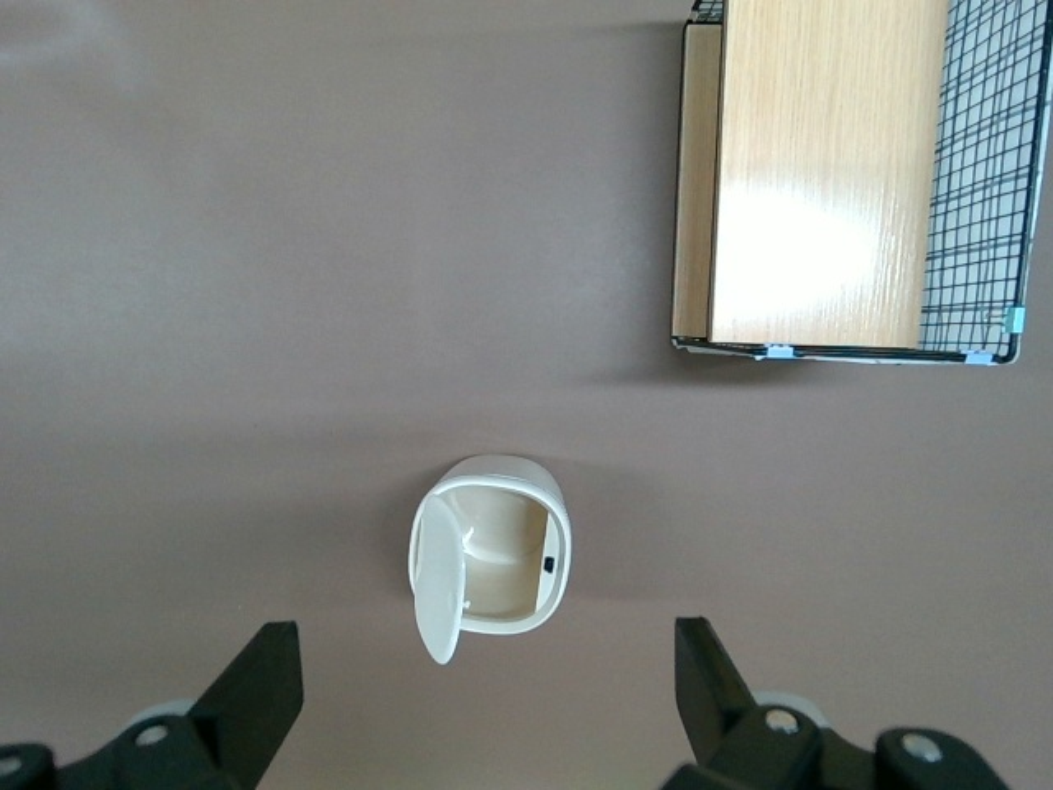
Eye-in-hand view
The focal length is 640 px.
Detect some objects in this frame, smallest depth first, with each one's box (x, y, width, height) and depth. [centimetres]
1. black wire basket: [675, 0, 378, 364], 40.6 cm
2. light wooden board: [709, 0, 239, 347], 45.7 cm
3. light wooden board: [673, 25, 49, 312], 58.7 cm
4. white plastic container: [408, 456, 163, 209], 63.6 cm

